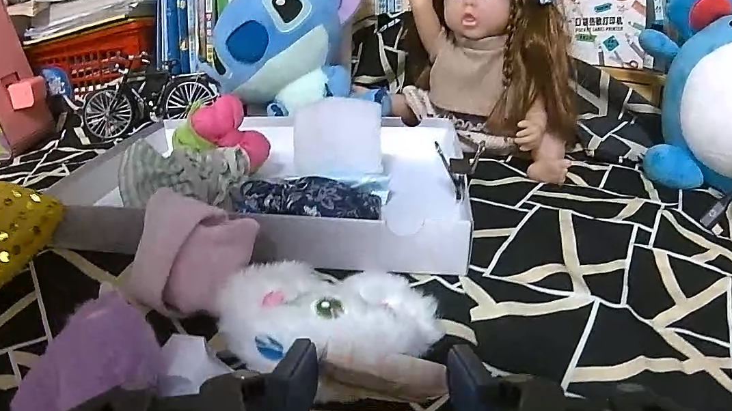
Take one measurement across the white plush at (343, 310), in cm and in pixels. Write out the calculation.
Physical span ~ 9.6 cm
Edges: (219, 321), (434, 302)
Span in pixels = sqrt((434 - 219)**2 + (321 - 302)**2) = 216 px
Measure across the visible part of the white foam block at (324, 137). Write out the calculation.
Physical span ~ 6.7 cm
Edges: (293, 137), (380, 137)
Span in pixels = 380 - 293 = 87 px
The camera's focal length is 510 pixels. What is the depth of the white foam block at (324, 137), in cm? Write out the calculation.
Depth = focal length * physical span / span in pixels = 510 * 6.7 / 87 = 39.3 cm
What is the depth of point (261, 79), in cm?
49.0
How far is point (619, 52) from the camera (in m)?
0.52
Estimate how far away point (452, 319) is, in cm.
25.6
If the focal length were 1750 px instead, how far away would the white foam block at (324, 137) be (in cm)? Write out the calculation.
Depth = focal length * physical span / span in pixels = 1750 * 6.7 / 87 = 134.8 cm
